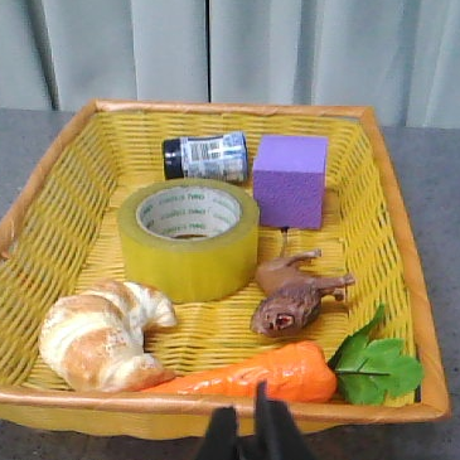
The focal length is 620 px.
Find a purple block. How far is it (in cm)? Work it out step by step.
Pixel: (290, 180)
Edges: (288, 228), (291, 136)
Span in pixels = √((291 - 288)² + (228 - 136)²) = 92 px
Real span ≈ 8.1 cm
Depth = focal length × real span / span in pixels = 620 × 8.1 / 92 = 54.6 cm
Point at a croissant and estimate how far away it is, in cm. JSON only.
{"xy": [106, 337], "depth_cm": 37.0}
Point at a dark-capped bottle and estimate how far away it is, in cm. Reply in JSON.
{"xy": [207, 158], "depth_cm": 57.3}
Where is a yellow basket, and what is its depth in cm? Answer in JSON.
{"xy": [10, 241], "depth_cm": 45.3}
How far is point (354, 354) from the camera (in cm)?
37.7
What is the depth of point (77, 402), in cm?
31.0
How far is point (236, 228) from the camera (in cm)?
46.3
